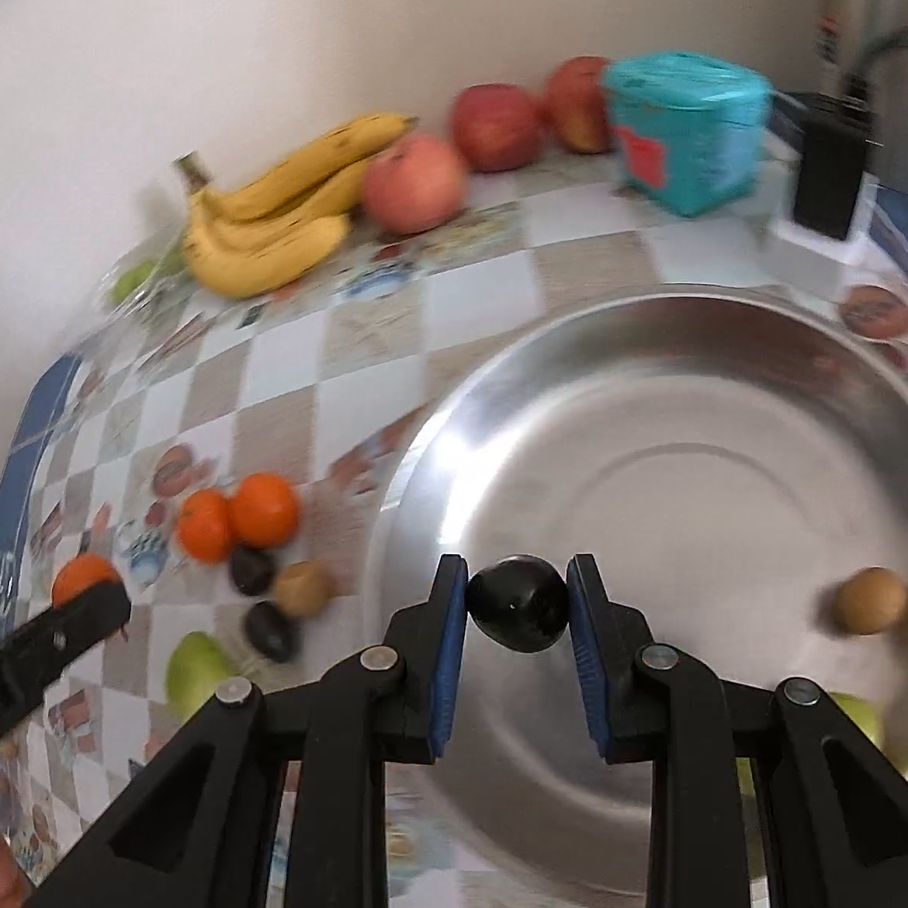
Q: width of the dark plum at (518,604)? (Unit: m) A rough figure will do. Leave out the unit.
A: 0.02
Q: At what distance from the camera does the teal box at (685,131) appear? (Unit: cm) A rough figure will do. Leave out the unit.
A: 20
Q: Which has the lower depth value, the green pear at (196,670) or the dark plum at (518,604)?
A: dark plum
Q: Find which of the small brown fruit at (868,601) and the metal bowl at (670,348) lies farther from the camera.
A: metal bowl
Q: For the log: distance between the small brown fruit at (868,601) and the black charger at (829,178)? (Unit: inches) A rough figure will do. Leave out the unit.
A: 7
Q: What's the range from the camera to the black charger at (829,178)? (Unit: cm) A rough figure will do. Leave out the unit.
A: 16
